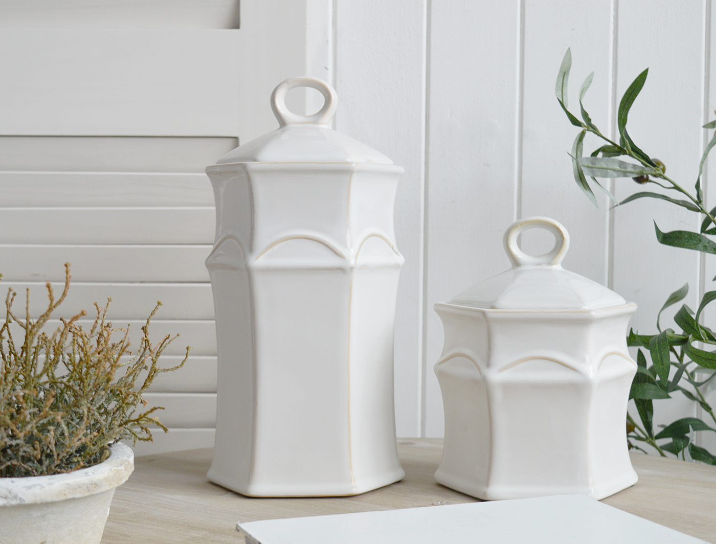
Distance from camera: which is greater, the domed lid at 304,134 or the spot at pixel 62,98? spot at pixel 62,98
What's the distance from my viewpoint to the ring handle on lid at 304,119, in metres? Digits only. 0.766
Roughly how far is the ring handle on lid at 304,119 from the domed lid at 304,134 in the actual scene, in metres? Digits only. 0.026
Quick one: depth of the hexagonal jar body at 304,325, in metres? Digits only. 0.729
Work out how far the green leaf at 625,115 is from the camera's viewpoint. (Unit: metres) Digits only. 0.857
